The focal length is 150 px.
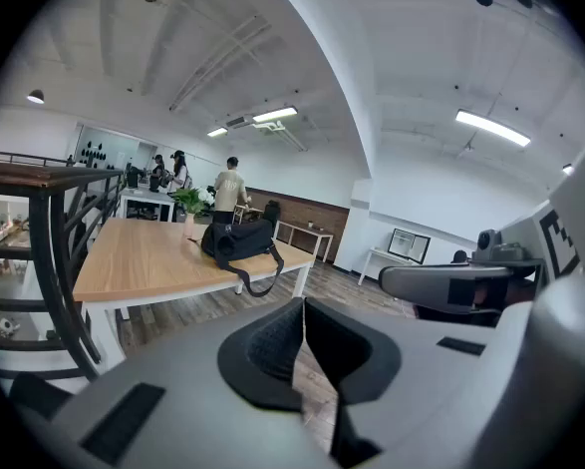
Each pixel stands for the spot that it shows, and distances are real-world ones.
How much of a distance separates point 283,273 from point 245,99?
13.292 ft

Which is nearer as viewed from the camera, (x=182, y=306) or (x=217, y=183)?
(x=182, y=306)

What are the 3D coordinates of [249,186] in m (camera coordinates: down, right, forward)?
(-1.583, -1.424, 4.736)

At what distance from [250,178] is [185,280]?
4873 millimetres

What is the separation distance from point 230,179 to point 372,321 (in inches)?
104.85

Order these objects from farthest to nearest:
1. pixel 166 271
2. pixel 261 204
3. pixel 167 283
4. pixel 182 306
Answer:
1. pixel 261 204
2. pixel 182 306
3. pixel 166 271
4. pixel 167 283

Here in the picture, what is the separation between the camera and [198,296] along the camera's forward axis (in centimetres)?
133.9

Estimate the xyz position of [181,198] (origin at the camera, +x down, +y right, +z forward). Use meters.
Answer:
(-0.186, -0.589, 0.691)

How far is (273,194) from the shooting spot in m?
4.296

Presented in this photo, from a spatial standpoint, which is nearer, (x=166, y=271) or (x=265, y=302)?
(x=166, y=271)

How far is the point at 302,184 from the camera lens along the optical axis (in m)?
3.759

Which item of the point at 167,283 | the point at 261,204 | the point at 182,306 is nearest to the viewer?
the point at 167,283

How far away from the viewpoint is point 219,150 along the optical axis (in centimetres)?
520.4

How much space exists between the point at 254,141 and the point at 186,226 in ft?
16.599

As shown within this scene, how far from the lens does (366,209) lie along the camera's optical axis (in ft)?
9.507

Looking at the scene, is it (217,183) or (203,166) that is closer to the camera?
(217,183)

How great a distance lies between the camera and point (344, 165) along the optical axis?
3183 millimetres

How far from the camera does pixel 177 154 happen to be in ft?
7.040

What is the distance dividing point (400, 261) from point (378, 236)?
684mm

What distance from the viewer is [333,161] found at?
331.8 centimetres

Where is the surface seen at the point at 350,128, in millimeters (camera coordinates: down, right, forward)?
(-1195, 643, 1397)

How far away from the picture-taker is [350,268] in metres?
3.134

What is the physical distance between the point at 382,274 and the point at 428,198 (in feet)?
10.993
